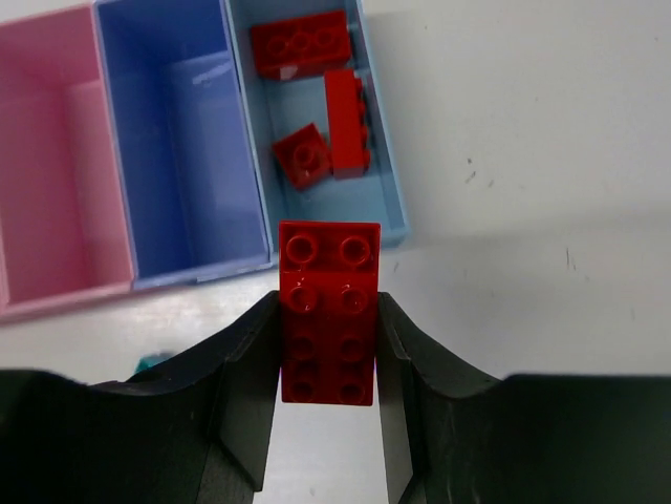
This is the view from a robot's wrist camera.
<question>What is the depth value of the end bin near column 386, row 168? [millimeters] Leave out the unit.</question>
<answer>238</answer>
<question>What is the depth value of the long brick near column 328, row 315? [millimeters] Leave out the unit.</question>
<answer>132</answer>
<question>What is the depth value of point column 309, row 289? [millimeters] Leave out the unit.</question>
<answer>129</answer>
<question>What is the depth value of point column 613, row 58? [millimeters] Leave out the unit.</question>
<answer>288</answer>
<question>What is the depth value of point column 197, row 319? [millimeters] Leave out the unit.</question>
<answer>286</answer>
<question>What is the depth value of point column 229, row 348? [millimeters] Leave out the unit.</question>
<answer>92</answer>
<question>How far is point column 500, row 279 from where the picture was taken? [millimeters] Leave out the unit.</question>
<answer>278</answer>
